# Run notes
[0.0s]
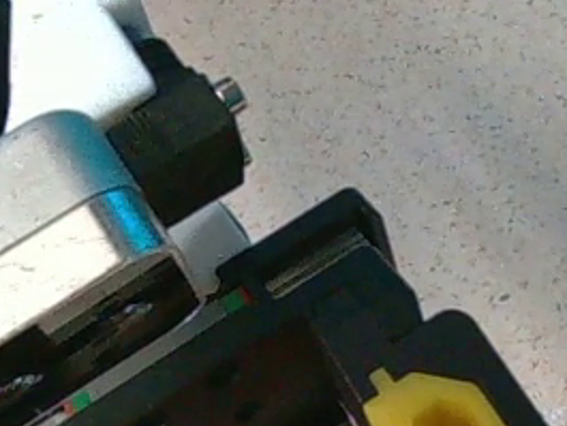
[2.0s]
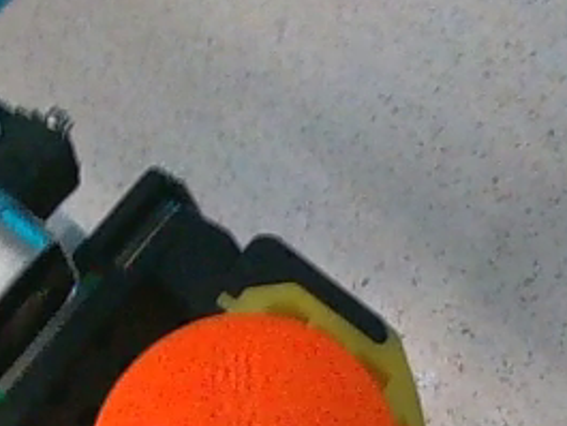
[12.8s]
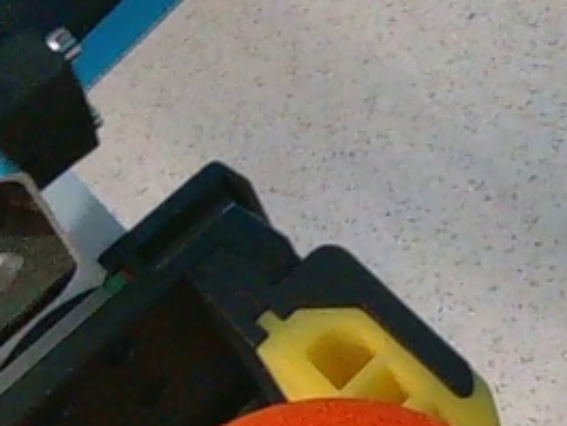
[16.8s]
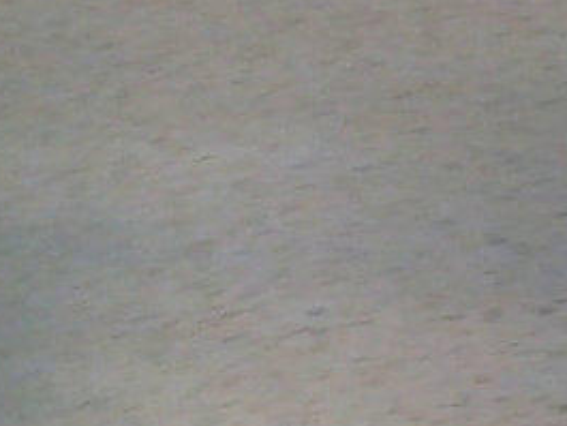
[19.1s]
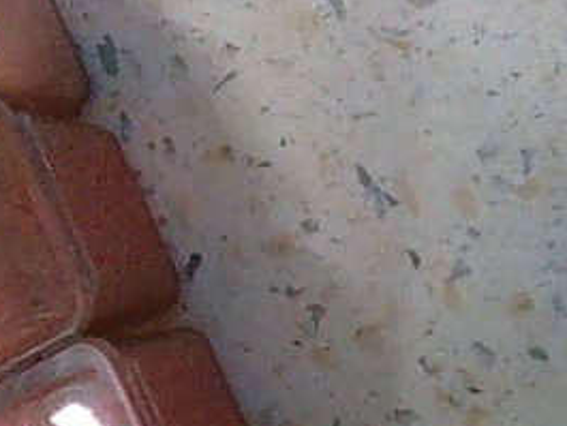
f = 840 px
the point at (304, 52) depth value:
0.103 meters
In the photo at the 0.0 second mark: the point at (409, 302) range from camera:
0.154 meters
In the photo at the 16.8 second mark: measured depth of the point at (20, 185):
0.443 meters
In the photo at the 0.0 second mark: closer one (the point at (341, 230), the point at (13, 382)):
the point at (13, 382)
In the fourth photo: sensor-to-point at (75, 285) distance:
0.395 meters
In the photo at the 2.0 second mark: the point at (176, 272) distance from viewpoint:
0.199 meters
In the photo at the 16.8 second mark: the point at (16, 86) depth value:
0.484 meters
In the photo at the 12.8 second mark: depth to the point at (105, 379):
0.160 meters
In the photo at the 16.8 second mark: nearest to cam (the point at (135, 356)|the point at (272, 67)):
the point at (135, 356)
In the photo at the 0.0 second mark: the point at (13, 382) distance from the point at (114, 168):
0.033 meters
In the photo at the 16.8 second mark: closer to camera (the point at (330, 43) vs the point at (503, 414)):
the point at (503, 414)
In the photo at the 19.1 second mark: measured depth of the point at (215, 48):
0.108 meters
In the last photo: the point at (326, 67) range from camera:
0.102 meters
